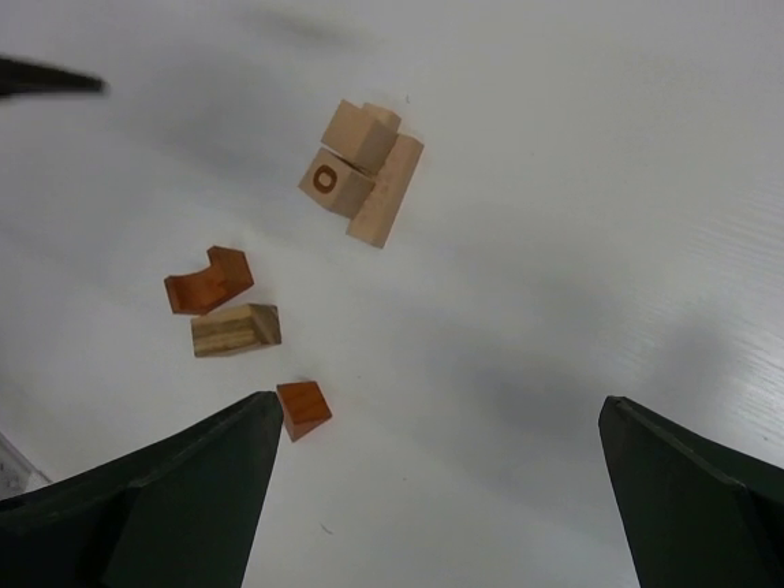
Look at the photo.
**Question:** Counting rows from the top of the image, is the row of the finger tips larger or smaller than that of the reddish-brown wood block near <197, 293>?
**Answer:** The row number is larger for the finger tips.

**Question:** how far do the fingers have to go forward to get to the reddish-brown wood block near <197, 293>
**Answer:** Estimated 8.5 inches.

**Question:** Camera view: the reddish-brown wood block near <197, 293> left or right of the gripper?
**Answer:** Left, judging by the image.

